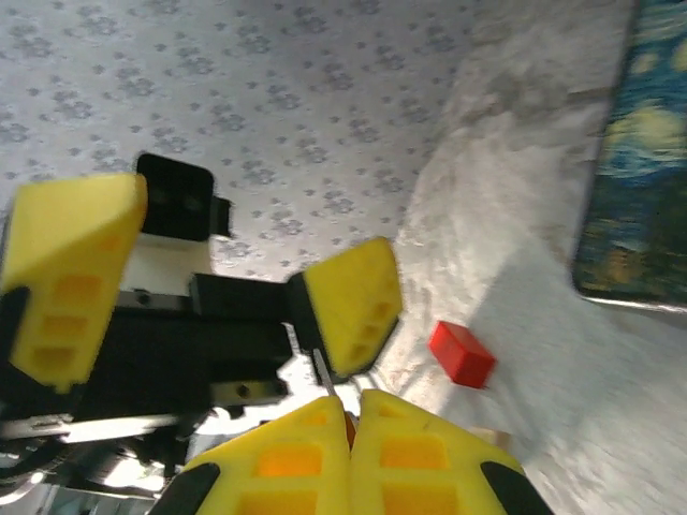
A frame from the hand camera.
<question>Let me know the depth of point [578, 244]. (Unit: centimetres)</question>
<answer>Approximately 18.0 centimetres.</answer>
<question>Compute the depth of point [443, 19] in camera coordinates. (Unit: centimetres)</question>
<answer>About 64.2 centimetres.</answer>
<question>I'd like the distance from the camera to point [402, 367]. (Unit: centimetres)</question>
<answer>Roughly 49.1 centimetres.</answer>
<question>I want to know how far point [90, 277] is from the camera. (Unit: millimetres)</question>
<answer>Around 106 millimetres.</answer>
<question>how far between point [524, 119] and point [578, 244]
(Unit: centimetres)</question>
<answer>About 27.0 centimetres, straight-line.</answer>
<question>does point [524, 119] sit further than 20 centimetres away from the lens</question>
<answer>Yes.</answer>
